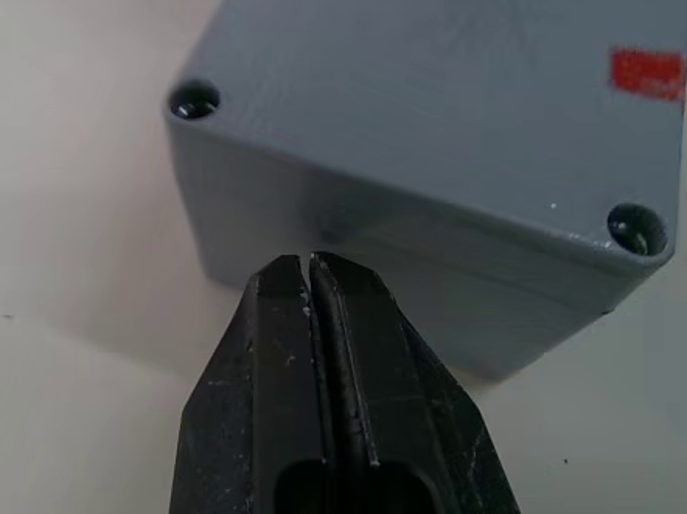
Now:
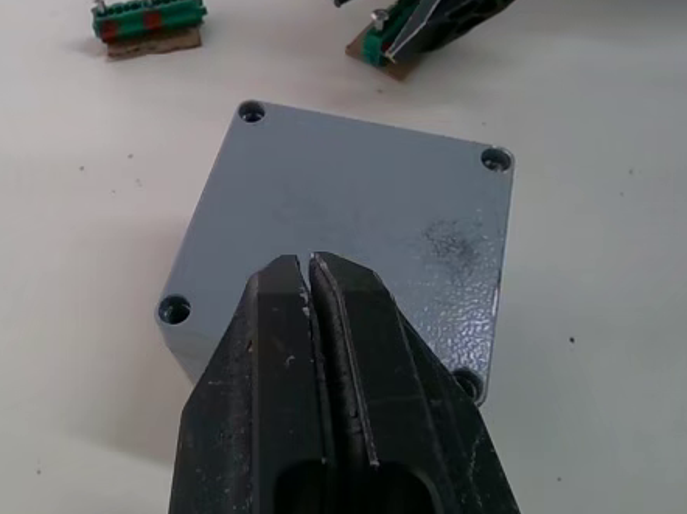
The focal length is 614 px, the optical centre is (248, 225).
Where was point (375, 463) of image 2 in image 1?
on the gripper
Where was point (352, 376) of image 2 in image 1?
on the gripper
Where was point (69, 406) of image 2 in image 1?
[69, 237]
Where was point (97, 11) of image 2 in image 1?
out of view
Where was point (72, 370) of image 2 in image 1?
[79, 196]
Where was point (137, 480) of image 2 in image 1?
[146, 335]
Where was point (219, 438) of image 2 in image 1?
on the gripper
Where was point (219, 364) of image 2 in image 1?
on the gripper
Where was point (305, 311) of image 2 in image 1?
on the gripper
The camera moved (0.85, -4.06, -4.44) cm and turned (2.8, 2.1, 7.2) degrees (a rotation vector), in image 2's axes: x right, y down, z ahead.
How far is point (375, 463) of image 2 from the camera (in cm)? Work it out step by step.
Match in image 1: it moves with the camera, so can't triangulate
Depth ≈ 5.6 cm
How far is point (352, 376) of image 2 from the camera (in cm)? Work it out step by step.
Match in image 1: it moves with the camera, so can't triangulate
Depth ≈ 6.5 cm
